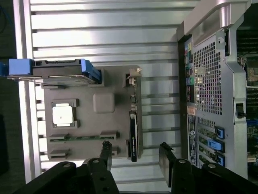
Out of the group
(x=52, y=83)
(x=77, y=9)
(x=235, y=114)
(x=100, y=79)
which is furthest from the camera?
(x=77, y=9)

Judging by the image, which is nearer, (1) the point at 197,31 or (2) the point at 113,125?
(1) the point at 197,31

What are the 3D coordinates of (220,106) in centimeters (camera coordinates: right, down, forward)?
(13.5, 1.1, 23.2)

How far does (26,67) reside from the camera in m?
0.202

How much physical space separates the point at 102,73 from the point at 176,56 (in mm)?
176

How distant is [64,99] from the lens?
34.8 centimetres

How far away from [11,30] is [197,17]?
1.481m

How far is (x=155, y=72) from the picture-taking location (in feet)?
1.205

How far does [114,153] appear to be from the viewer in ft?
1.120

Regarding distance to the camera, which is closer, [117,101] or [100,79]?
[100,79]

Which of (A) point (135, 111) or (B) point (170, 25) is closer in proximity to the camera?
(A) point (135, 111)

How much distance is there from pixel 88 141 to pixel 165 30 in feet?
1.010

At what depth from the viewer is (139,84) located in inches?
14.13

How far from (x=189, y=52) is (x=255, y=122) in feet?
0.732

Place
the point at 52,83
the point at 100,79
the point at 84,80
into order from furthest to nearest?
1. the point at 100,79
2. the point at 52,83
3. the point at 84,80

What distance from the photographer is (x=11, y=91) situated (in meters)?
1.242

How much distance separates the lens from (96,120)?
362 mm

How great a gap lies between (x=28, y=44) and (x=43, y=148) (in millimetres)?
242

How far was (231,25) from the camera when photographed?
0.678ft

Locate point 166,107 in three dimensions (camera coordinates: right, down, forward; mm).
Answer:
(88, 20, 371)

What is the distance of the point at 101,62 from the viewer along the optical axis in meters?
0.364

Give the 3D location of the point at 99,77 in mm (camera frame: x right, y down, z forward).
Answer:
(-57, -42, 316)

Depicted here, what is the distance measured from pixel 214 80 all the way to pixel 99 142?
263mm
